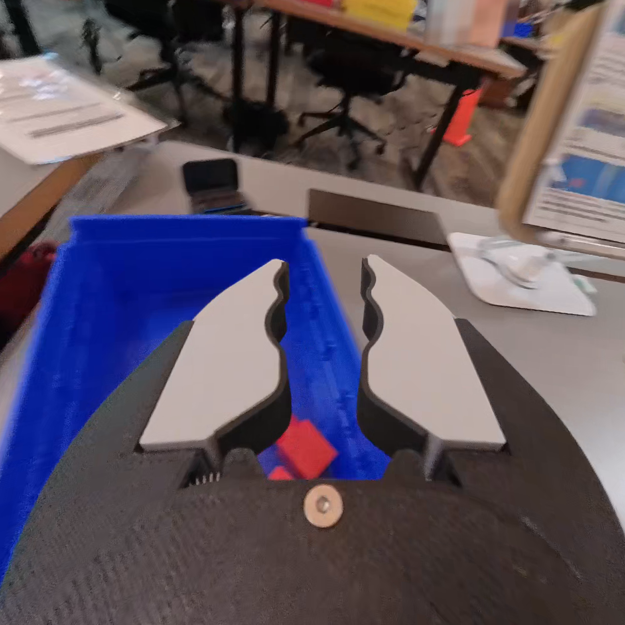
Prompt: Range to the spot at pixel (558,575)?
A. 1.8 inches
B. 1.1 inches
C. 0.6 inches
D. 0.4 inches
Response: A. 1.8 inches

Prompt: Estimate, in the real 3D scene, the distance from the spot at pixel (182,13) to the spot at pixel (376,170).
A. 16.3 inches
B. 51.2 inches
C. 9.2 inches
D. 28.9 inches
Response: B. 51.2 inches

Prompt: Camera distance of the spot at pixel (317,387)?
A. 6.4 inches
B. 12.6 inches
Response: B. 12.6 inches

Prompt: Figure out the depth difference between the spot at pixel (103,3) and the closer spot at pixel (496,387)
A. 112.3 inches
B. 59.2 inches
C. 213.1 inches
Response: A. 112.3 inches

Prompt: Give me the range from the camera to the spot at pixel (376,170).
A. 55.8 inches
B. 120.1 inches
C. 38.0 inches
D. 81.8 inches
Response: D. 81.8 inches

